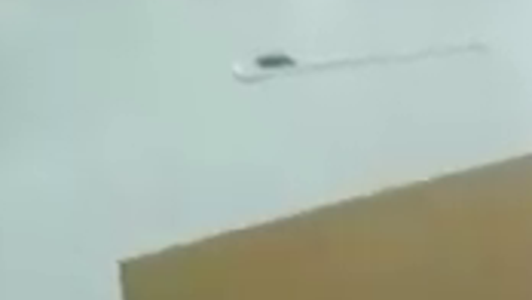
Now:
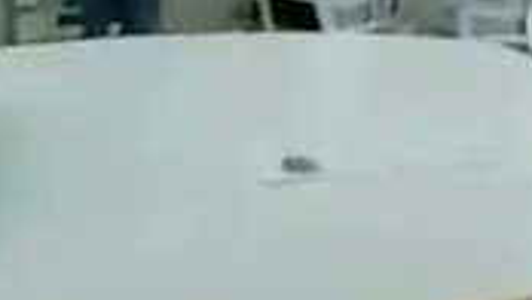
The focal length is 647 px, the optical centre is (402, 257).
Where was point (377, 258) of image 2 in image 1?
[358, 140]
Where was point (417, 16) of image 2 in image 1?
out of view
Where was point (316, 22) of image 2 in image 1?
out of view
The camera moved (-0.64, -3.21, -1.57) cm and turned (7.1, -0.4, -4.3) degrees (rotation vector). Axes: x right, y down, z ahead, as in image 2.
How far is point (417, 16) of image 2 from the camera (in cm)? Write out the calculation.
Match in image 1: out of view, so can't triangulate
Depth ≈ 340.0 cm
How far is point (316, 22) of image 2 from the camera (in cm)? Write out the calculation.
Match in image 1: out of view, so can't triangulate
Depth ≈ 267.0 cm
